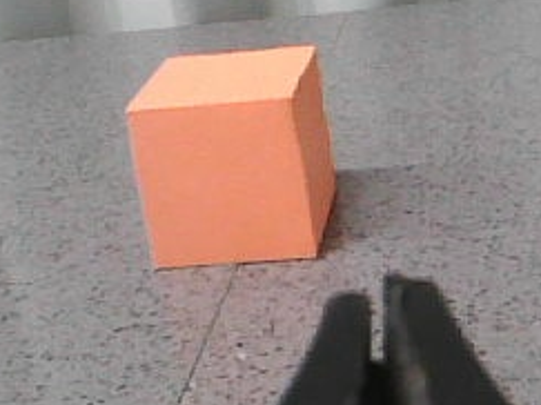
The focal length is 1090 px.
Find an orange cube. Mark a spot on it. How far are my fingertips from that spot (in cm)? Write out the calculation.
Where the fingertips would meet: pixel (392, 368), depth ≈ 11.7 cm
Orange cube: pixel (228, 159), depth ≈ 38.5 cm
Forward = object depth - fingertip depth = 38.5 - 11.7 = 26.8 cm
Right of the fingertips ≈ -5.1 cm
Down from the fingertips ≈ 0.0 cm
Straight-line distance = √(forward² + right² + down²) = √(26.8² + (-5.1)² + 0.0²) = 27.3 cm
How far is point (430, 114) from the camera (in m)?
0.517
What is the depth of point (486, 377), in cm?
9.2
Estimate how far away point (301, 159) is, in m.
0.386
